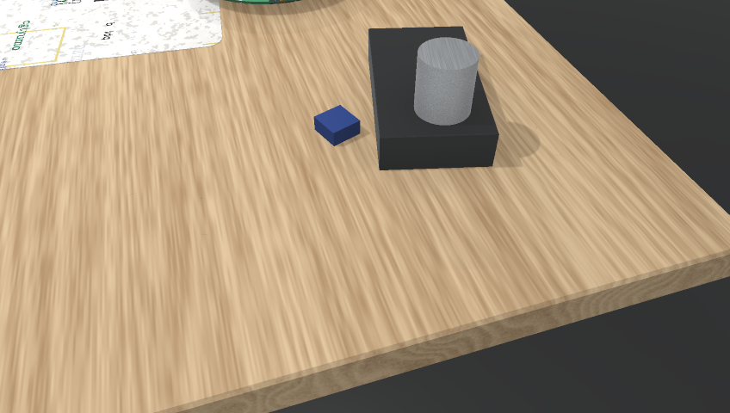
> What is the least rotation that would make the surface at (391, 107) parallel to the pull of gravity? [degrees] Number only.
90
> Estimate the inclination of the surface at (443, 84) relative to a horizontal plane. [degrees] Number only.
90
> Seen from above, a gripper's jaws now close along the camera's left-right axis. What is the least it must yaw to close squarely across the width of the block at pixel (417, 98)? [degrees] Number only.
3
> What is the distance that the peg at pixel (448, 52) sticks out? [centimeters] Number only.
4
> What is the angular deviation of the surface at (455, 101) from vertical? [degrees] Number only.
0
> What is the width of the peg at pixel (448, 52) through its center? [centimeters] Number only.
4
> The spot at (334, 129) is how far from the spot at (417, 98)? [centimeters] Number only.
6
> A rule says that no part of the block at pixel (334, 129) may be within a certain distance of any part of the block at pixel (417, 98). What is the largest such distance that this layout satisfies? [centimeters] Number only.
1
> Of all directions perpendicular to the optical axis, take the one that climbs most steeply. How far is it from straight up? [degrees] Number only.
46
